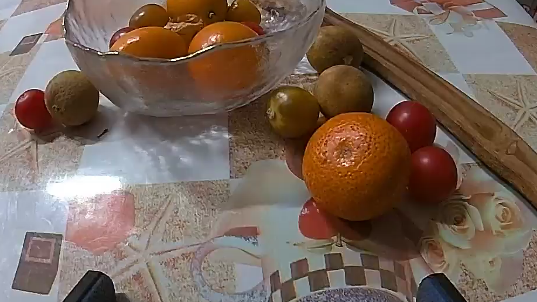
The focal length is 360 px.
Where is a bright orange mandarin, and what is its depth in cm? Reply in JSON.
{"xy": [356, 160], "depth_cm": 11.0}
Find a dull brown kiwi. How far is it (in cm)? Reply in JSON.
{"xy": [343, 89], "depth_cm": 13.9}
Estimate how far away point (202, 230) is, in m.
0.127
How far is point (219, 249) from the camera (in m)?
0.123
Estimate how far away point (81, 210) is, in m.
0.131
